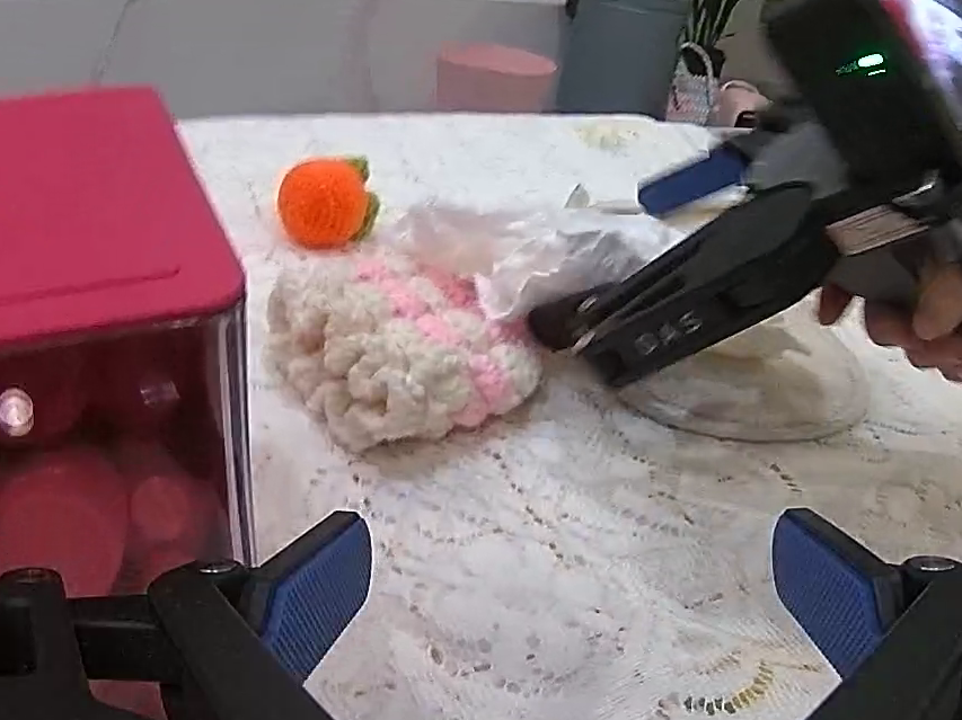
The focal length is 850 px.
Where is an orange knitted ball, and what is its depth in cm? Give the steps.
Location: (326, 204)
Edges: (276, 203), (376, 203)
Apparent span = 376 - 276 = 100 px
Physical span: about 4.5 cm
Distance from the camera = focal length * physical span / apparent span = 850 * 4.5 / 100 = 38.2 cm
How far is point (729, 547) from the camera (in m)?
0.253
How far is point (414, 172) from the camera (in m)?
0.460
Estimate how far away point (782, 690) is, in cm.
21.0
